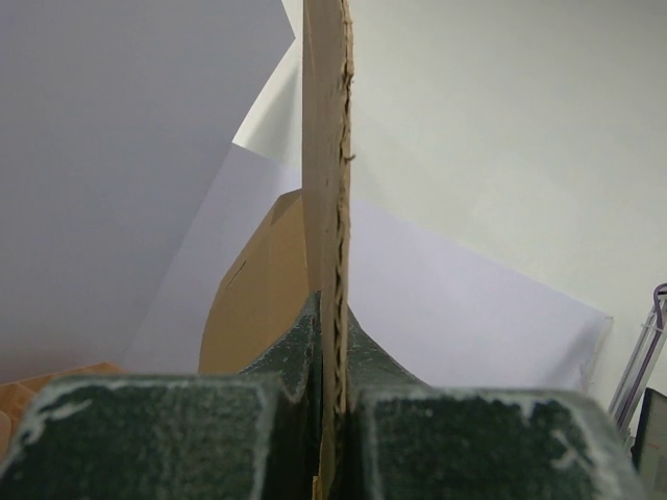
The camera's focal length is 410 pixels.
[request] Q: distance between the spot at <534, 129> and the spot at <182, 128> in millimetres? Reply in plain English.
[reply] It's about 829 mm.
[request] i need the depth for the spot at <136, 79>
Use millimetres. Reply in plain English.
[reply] 697 mm or so.
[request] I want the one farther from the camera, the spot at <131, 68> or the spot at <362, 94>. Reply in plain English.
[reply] The spot at <362, 94> sits farther back.
